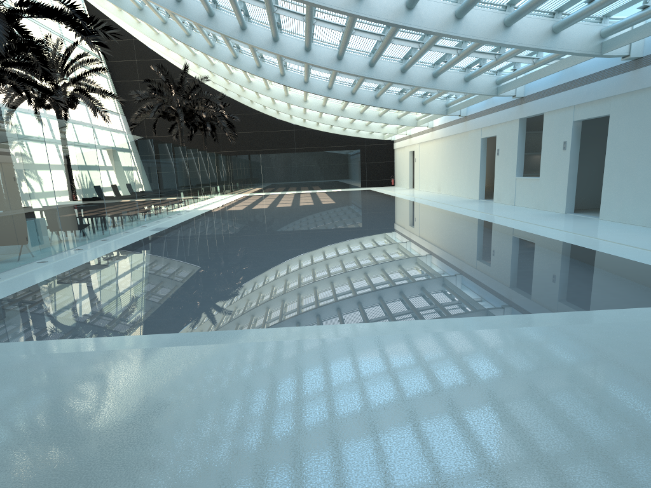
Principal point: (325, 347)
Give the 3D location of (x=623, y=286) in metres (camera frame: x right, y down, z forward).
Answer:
(3.41, -0.70, 6.33)

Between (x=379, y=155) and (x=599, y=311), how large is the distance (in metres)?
37.9

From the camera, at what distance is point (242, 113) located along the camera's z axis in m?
39.4

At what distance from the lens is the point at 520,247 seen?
31.2ft

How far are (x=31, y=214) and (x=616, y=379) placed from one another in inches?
404

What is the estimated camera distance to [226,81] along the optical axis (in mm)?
32771

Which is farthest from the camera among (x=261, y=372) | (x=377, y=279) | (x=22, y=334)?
(x=377, y=279)

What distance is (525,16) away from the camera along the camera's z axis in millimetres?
10621

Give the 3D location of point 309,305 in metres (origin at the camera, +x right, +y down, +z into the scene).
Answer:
(-0.18, -0.45, 6.11)

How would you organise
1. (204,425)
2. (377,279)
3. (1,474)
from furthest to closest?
(377,279)
(204,425)
(1,474)

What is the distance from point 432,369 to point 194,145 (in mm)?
40218

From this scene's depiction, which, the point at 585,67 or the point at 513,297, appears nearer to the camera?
the point at 513,297

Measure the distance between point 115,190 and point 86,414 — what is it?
13060 mm

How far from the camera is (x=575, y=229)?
11294 millimetres

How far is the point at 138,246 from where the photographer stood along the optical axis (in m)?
12.2

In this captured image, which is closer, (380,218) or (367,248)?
(367,248)

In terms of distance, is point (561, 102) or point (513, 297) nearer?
point (513, 297)

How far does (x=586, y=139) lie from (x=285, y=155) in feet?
89.6

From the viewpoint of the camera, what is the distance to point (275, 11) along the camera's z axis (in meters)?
13.2

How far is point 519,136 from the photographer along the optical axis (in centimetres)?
1737

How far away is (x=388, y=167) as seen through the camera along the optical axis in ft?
134

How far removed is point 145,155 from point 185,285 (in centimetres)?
1230

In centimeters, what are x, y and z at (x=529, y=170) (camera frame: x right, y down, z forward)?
(705, -611, 1918)
